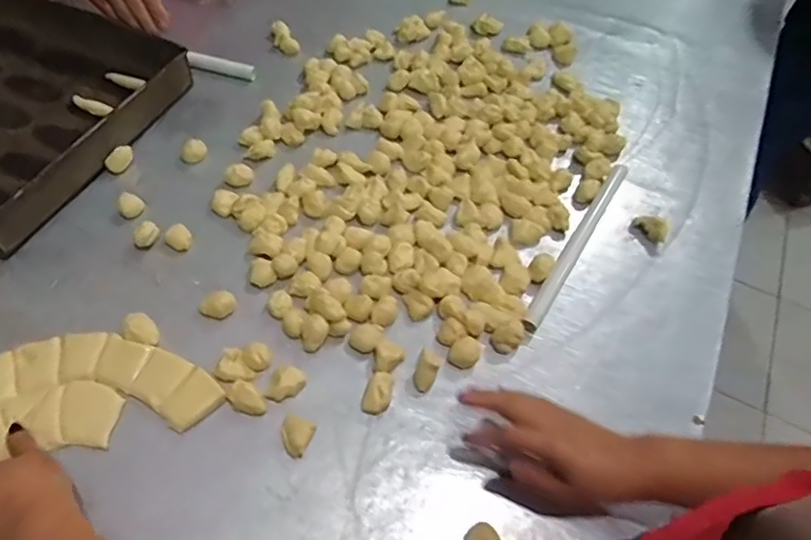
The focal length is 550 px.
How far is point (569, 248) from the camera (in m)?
0.638
